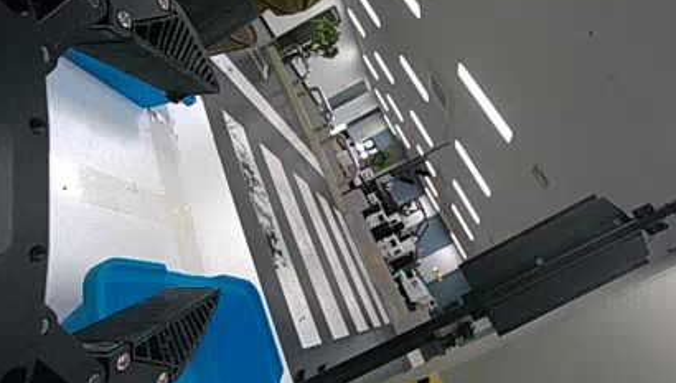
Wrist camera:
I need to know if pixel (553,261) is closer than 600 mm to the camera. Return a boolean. false
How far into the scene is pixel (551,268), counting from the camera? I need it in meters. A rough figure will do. I'd say 1.44 m.
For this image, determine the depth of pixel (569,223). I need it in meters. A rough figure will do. Depth: 1.55 m.
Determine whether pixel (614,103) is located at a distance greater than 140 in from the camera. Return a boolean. false
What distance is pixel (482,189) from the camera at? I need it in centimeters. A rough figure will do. About 668 cm.
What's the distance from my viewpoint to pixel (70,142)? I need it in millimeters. It's roughly 402 mm from the lens.
